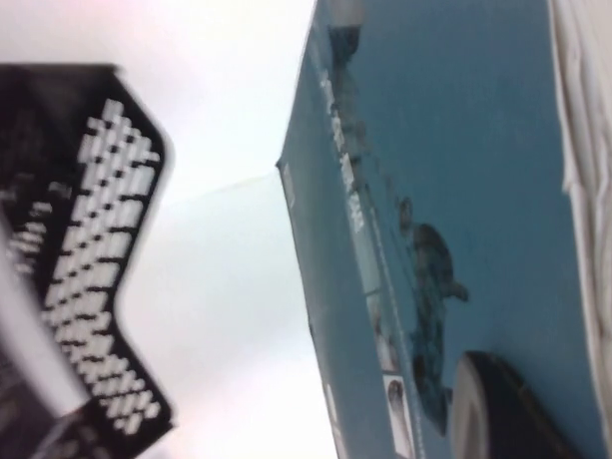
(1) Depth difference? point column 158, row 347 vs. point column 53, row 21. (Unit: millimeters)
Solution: 280 millimeters.
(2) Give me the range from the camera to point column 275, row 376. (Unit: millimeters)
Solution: 807 millimeters.
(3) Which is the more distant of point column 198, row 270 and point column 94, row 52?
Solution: Point column 198, row 270.
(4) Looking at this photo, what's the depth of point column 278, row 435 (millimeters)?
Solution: 746 millimeters.
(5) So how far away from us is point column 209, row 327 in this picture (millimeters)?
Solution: 785 millimeters.
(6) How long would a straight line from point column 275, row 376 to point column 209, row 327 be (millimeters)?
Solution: 112 millimeters.
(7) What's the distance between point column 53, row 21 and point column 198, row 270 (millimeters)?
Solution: 456 millimeters.
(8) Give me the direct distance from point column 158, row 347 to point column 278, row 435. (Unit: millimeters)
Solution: 185 millimeters.
